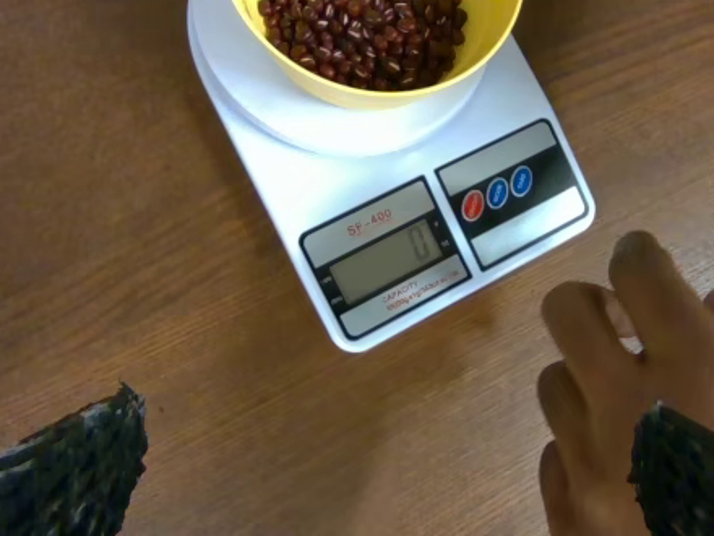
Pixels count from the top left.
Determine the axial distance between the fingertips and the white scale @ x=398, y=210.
164 millimetres
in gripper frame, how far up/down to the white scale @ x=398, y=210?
down by 25 millimetres
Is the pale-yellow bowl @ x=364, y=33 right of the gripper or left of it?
left
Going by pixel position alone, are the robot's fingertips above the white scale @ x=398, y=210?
no
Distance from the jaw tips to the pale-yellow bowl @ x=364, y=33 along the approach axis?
174 millimetres
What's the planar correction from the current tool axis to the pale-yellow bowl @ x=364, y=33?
left by 14 millimetres and up by 54 millimetres
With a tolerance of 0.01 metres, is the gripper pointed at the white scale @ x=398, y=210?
no
